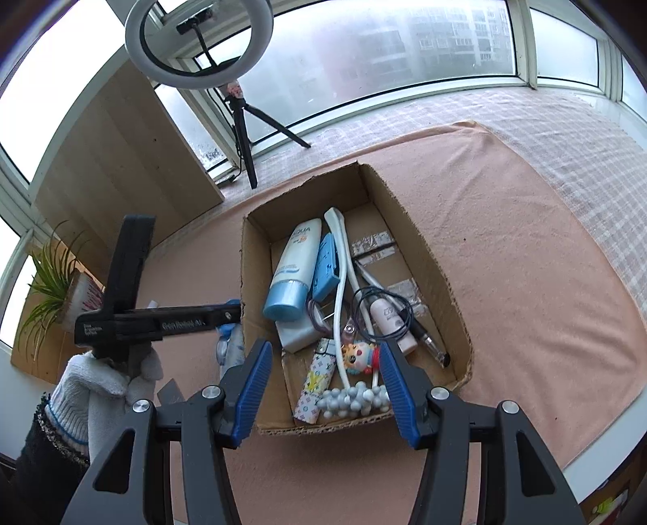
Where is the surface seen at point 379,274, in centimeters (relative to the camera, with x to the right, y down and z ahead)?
(5.9, -0.6, 26.3)

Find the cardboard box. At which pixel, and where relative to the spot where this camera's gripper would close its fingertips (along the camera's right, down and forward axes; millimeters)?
[425, 250], offset (81, -60, 63)

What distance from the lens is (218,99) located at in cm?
40.7

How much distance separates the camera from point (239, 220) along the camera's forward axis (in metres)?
0.417

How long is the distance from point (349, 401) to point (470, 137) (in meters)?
0.438

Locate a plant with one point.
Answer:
[48,283]

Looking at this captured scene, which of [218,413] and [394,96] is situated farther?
[394,96]

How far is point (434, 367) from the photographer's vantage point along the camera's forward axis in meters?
0.193

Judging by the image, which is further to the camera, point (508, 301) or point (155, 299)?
point (155, 299)

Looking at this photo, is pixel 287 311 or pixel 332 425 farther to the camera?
pixel 287 311

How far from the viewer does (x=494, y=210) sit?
0.249m

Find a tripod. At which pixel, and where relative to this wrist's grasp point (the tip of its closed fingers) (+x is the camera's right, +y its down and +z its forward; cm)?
[239, 124], offset (-16.1, -32.9, 25.6)

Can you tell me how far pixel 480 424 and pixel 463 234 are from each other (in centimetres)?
24.1

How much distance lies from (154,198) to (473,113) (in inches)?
28.60

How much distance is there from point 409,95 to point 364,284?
52.0 centimetres

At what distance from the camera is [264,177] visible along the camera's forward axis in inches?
18.80

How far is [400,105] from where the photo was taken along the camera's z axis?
465 mm

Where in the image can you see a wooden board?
(121, 162)

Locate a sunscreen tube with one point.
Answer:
(294, 267)

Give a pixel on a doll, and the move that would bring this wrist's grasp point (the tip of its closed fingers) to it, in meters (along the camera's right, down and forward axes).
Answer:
(358,355), offset (0.027, 0.027, 0.072)

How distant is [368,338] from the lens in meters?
0.217

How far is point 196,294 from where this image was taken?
36.6cm

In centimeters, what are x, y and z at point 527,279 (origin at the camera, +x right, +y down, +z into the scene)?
(21.2, -0.1, 19.7)
